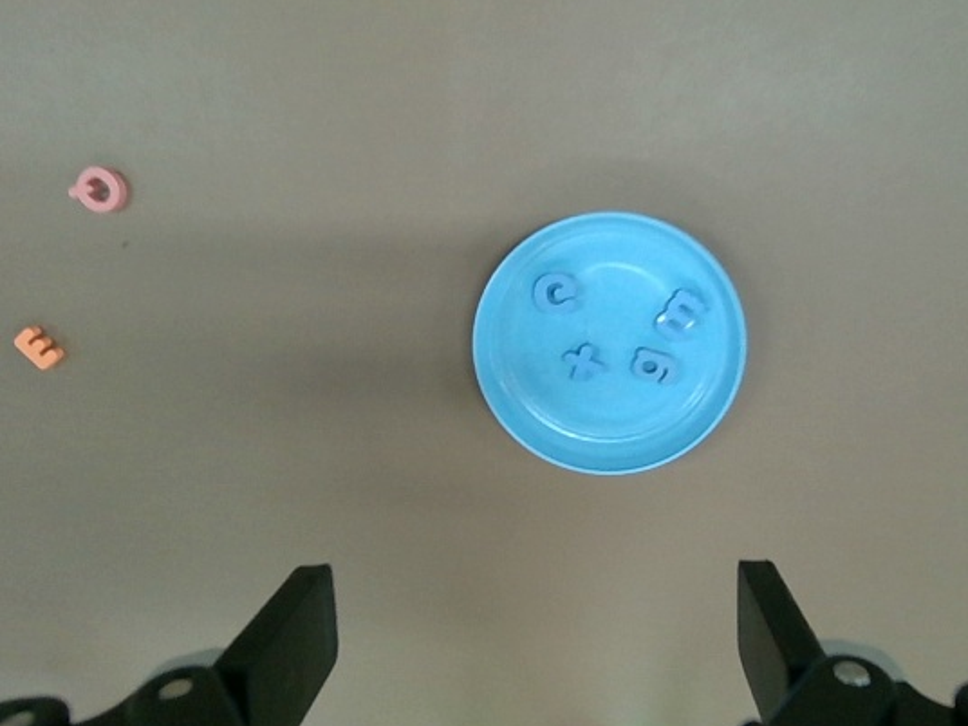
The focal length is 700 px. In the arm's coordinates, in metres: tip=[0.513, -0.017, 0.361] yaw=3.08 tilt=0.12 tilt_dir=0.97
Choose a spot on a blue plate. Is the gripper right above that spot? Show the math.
Blue plate: pixel (607, 325)
Where the gripper would land: (593, 292)
Error right in the picture ≈ 0.011 m
Error up in the picture ≈ -0.025 m
Picture right, in the arm's axes = (cos(yaw), sin(yaw)) = (cos(3.08), sin(3.08)) = (-0.998, 0.062)
Picture up, in the arm's axes = (-sin(yaw), cos(yaw)) = (-0.062, -0.998)
Move = error right × picture right + error up × picture up = 0.011 × (-0.998, 0.062) + (-0.025) × (-0.062, -0.998) = (-0.009, 0.026) m
Goal = tip + move = (0.513, -0.017) + (-0.009, 0.026) = (0.504, 0.009) m
Distance to move = √((-0.009)² + 0.026²) = 0.028 m
Lined up (within 0.02 m)? 0.028 ≥ 0.02, so no
